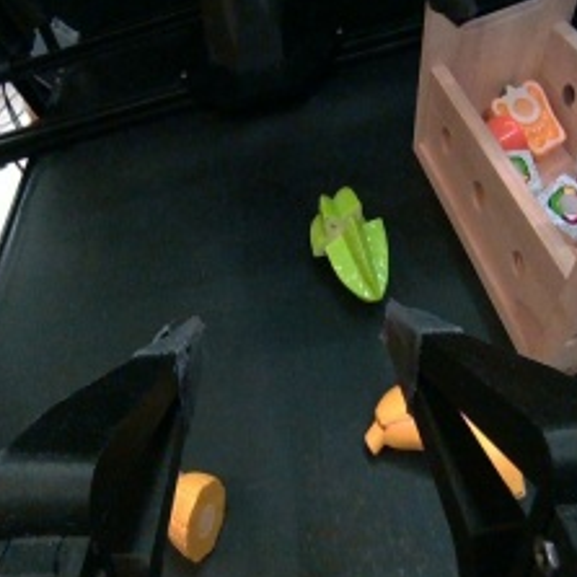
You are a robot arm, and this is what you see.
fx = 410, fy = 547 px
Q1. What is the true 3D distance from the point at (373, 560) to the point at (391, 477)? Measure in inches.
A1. About 1.5 in

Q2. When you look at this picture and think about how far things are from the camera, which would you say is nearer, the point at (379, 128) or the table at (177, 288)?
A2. The table at (177, 288)

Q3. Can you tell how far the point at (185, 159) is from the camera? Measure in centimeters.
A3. About 44.3 cm

